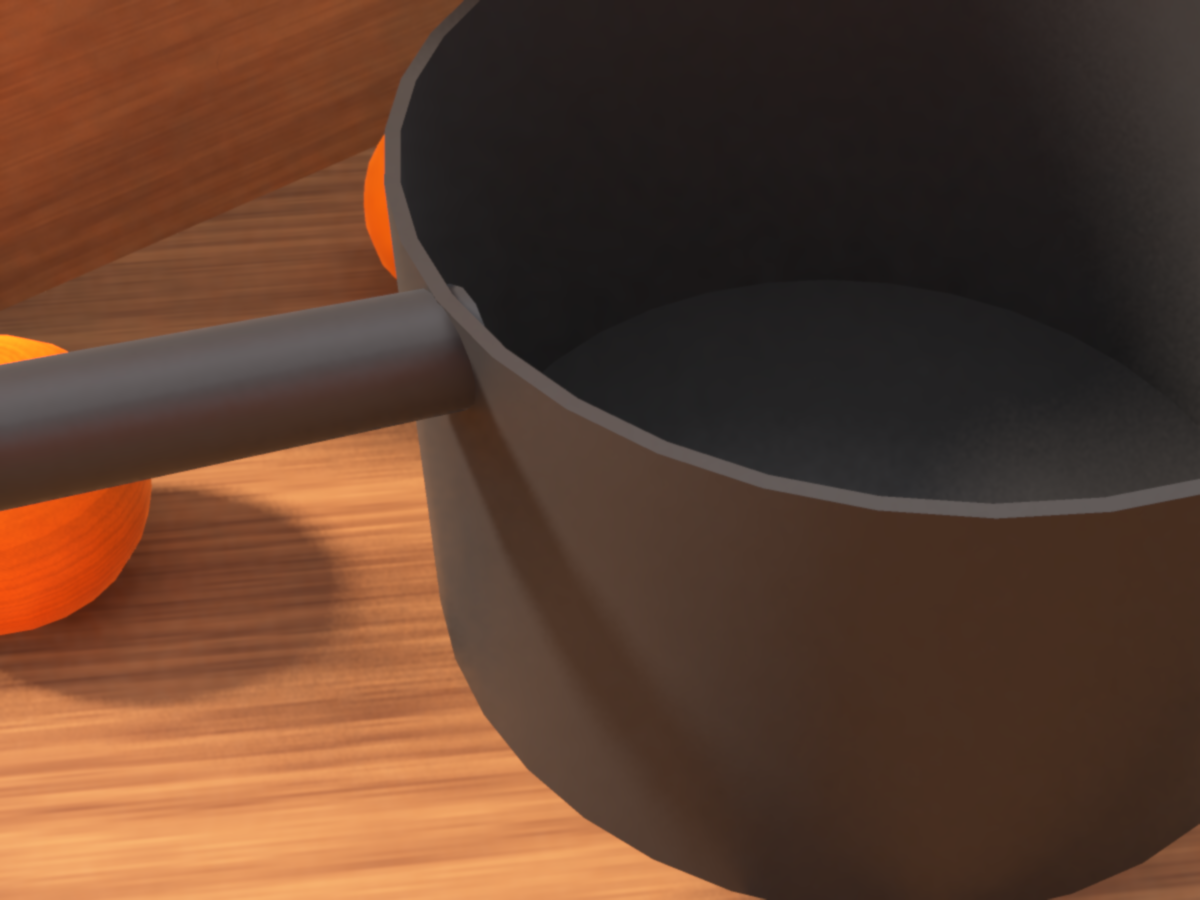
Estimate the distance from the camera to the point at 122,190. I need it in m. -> 0.488
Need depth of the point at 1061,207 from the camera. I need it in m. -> 0.450
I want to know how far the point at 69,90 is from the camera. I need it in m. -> 0.461
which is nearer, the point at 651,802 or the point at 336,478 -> point at 651,802
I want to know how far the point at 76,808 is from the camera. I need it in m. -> 0.371
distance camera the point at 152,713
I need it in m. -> 0.388
